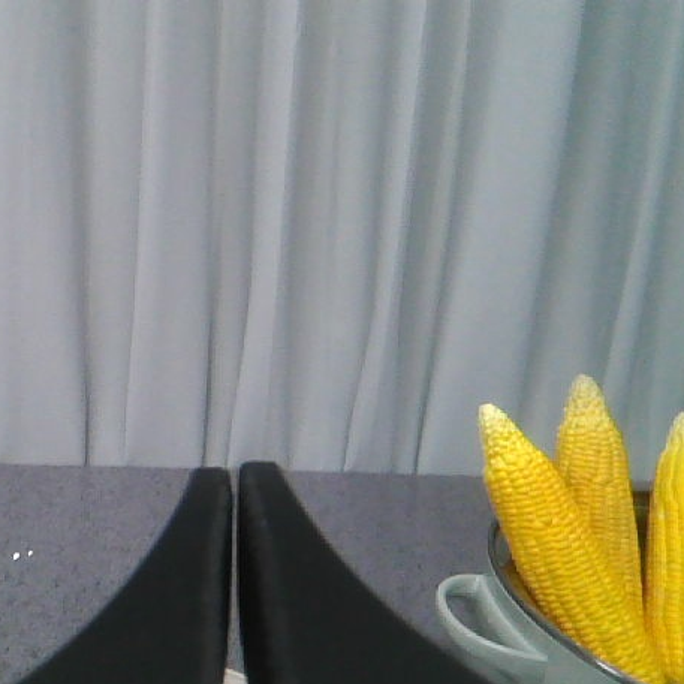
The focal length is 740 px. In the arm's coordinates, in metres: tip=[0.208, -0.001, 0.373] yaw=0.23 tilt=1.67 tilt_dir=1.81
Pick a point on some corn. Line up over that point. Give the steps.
Corn: at (563, 565)
Where the gripper would land: below the image
Gap right in the image: about 0.190 m
Gap up in the image: about 0.238 m
Image right, in the arm's axes = (cos(yaw), sin(yaw)) = (cos(0.23), sin(0.23)) = (0.974, 0.228)
Image up, in the arm's axes = (-sin(yaw), cos(yaw)) = (-0.228, 0.974)
Move = gap right * image right + gap up * image up = 0.190 * (0.974, 0.228) + 0.238 * (-0.228, 0.974) = (0.131, 0.275) m
Target = tip + move = (0.208, -0.001) + (0.131, 0.275) = (0.339, 0.274) m
Length of the move = sqrt(0.131^2 + 0.275^2) = 0.305 m
Lined up to begin with (within 0.02 m)? 0.305 >= 0.02, so no
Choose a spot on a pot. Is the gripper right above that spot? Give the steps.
Pot: at (512, 644)
Where the gripper would land: below the image
Gap right in the image: about 0.155 m
Gap up in the image: about 0.206 m
Image right, in the arm's axes = (cos(yaw), sin(yaw)) = (cos(0.23), sin(0.23)) = (0.974, 0.228)
Image up, in the arm's axes = (-sin(yaw), cos(yaw)) = (-0.228, 0.974)
Move = gap right * image right + gap up * image up = 0.155 * (0.974, 0.228) + 0.206 * (-0.228, 0.974) = (0.104, 0.236) m
Target = tip + move = (0.208, -0.001) + (0.104, 0.236) = (0.312, 0.235) m
Length of the move = sqrt(0.104^2 + 0.236^2) = 0.258 m
Lined up (within 0.02 m)? 0.258 >= 0.02, so no
